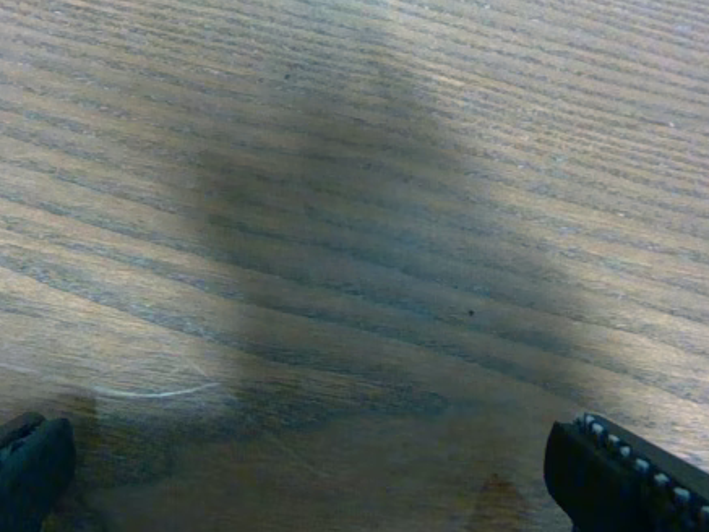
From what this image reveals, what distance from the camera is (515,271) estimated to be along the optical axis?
0.126 meters

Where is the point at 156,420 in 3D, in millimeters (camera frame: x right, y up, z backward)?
(-40, -31, -103)

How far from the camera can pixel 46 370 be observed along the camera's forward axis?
0.101 m

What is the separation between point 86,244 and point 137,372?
30 millimetres

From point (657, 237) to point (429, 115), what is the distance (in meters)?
0.064

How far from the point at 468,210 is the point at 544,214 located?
0.76 inches

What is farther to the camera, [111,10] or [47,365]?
[111,10]

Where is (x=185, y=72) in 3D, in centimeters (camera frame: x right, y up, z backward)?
(-4.1, 4.7, -12.5)

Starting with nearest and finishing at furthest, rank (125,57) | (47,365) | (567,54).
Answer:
(47,365) → (125,57) → (567,54)

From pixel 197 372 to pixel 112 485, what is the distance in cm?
2.6

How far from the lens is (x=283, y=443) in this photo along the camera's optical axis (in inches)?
4.18

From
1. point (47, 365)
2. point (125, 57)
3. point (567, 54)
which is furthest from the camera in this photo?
point (567, 54)

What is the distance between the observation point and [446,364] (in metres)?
0.117

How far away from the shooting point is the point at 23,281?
4.13 inches

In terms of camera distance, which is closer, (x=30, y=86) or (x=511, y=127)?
(x=30, y=86)

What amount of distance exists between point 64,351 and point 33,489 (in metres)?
0.028

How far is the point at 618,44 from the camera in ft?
0.496

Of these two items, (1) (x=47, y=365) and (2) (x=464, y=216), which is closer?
(1) (x=47, y=365)

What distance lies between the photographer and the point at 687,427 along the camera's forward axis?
0.403 feet

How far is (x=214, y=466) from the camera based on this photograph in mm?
103

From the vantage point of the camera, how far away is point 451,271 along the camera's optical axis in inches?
4.84

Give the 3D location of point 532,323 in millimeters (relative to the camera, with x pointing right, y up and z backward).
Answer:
(40, -13, -123)

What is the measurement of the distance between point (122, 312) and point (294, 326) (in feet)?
0.119
